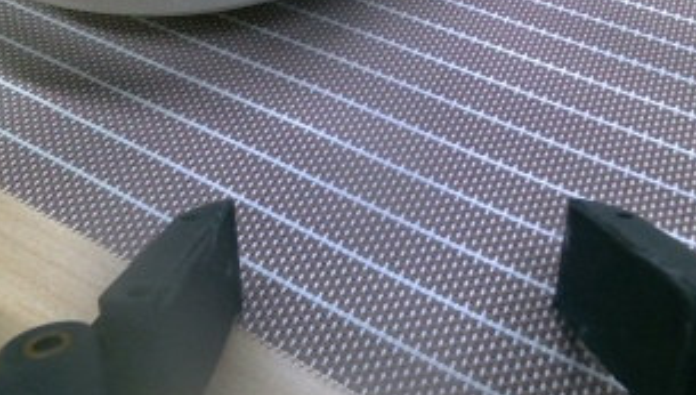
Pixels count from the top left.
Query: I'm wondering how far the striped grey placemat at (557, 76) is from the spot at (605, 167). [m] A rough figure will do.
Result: My estimate is 0.03 m.
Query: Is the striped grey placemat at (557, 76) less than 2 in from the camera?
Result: No.
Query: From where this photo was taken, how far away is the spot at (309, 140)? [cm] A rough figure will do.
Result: Roughly 13 cm from the viewpoint.
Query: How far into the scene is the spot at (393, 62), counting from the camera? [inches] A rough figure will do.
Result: It's roughly 6 in from the lens.
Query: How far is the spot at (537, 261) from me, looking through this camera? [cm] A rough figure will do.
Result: Maybe 11 cm.
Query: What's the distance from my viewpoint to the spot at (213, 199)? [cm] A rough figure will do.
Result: It's about 12 cm away.
